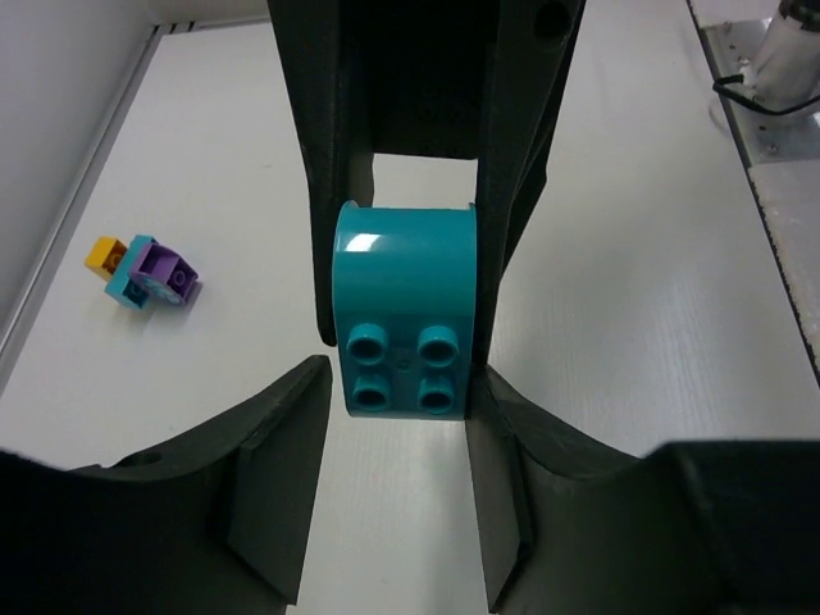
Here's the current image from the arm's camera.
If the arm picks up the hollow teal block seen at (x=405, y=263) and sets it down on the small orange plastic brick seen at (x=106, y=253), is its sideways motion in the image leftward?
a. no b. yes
b
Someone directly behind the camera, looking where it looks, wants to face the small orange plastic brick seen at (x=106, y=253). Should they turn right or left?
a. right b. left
b
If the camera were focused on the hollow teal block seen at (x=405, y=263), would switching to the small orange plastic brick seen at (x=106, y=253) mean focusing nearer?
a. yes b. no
b
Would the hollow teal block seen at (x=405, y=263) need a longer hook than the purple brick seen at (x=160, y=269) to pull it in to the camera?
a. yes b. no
b
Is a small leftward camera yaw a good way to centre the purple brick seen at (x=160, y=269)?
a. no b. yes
b
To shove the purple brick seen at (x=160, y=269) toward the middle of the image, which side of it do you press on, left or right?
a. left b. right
a
